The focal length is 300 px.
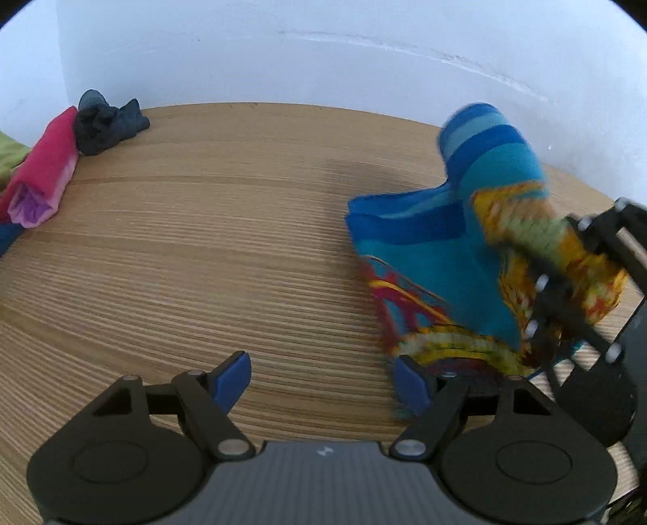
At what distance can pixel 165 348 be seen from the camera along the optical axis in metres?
0.218

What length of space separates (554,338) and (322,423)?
166 millimetres

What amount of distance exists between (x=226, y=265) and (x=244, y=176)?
157 millimetres

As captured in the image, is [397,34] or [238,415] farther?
[397,34]

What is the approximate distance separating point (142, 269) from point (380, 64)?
53.4 cm

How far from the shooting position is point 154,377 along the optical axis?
0.202 meters

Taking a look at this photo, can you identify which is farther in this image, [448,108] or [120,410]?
[448,108]

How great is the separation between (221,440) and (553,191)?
2.182 ft

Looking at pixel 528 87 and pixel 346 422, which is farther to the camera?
pixel 528 87

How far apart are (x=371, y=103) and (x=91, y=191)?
0.530 m

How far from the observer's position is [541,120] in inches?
18.08

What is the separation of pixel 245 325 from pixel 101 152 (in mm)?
489

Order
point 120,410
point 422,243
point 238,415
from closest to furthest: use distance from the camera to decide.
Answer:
1. point 120,410
2. point 238,415
3. point 422,243

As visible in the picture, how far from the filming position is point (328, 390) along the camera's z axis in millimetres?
210

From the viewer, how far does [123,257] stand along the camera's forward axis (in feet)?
0.894

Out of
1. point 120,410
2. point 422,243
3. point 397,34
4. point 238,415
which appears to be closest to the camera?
point 120,410

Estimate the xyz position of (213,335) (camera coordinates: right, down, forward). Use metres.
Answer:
(-0.086, 0.041, 0.230)

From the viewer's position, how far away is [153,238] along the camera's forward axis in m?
0.292

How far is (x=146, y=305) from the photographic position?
0.240 meters

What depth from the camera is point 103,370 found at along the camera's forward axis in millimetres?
197

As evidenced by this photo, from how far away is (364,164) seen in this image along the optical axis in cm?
40.7

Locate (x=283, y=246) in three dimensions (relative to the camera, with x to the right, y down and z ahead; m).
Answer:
(-0.036, -0.037, 0.294)

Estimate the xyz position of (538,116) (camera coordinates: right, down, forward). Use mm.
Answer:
(484, -376, 455)
